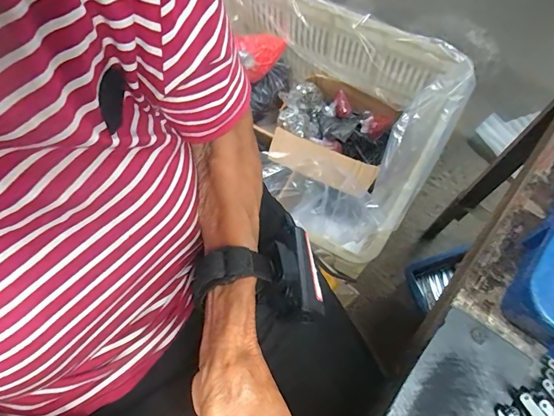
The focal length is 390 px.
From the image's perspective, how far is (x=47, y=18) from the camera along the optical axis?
17.4cm

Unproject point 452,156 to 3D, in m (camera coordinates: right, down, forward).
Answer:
(0.452, -0.133, 0.991)

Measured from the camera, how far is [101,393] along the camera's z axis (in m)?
0.313

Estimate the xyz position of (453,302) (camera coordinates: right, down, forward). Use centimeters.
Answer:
(12.7, 6.8, 27.7)

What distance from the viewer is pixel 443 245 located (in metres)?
0.876

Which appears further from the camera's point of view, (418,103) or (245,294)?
(418,103)

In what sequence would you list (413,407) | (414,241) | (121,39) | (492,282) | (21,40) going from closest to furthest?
1. (21,40)
2. (121,39)
3. (413,407)
4. (492,282)
5. (414,241)

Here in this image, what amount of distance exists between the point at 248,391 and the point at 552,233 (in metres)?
0.193

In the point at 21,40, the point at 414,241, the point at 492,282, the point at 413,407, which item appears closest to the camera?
the point at 21,40

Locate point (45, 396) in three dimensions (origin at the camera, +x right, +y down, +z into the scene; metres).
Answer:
(-0.171, 0.139, 0.290)

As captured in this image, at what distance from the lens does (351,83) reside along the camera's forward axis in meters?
0.852

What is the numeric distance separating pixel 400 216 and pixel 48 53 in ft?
1.680

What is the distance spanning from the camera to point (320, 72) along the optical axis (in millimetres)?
889

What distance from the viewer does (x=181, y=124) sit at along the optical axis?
284 mm

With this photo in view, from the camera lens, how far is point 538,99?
0.956 m

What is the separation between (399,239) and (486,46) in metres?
0.610

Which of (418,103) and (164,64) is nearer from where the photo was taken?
(164,64)

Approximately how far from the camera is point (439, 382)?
25.0 centimetres

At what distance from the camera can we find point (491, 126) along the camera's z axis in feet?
3.178

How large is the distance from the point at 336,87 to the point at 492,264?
0.671 m

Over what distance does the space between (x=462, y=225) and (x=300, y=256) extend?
702 millimetres

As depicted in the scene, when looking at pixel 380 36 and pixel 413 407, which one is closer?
pixel 413 407

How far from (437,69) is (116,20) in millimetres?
656
